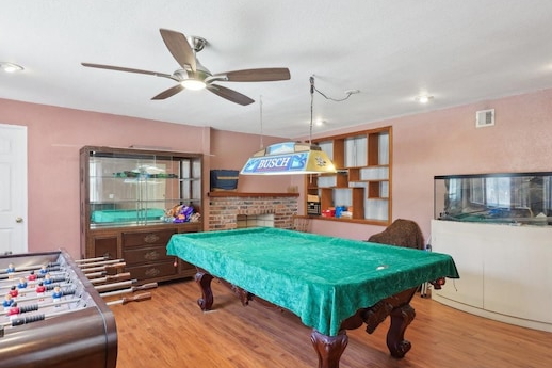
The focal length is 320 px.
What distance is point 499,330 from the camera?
2953 millimetres

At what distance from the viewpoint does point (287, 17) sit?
1.92 metres

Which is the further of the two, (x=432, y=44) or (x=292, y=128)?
(x=292, y=128)

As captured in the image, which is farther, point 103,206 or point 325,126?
point 325,126

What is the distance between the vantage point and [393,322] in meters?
2.49

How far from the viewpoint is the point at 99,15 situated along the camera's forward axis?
6.31 feet

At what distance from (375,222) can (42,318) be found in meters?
4.29

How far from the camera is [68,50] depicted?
7.91ft

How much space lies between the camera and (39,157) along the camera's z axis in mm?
3945

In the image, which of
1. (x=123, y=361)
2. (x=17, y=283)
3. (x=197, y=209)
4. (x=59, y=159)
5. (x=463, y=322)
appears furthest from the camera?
(x=197, y=209)

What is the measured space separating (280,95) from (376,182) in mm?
2276

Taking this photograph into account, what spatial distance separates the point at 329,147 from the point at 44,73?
14.0 ft

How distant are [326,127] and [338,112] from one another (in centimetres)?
104

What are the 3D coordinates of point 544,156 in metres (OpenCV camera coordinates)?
(2.70, -0.28, 3.20)

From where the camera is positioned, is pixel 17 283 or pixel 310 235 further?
pixel 310 235

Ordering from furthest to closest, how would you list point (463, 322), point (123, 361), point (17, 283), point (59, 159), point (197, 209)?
point (197, 209), point (59, 159), point (463, 322), point (123, 361), point (17, 283)

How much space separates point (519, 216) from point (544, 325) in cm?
103

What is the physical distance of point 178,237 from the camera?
3.52 metres

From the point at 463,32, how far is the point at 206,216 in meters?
4.05

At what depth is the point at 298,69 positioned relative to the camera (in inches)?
108

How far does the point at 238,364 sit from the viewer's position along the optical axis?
2404 millimetres

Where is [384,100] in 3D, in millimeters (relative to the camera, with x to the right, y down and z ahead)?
(1248, -956, 3696)

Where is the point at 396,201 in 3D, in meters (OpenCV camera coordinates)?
(1.70, 0.24, 4.50)
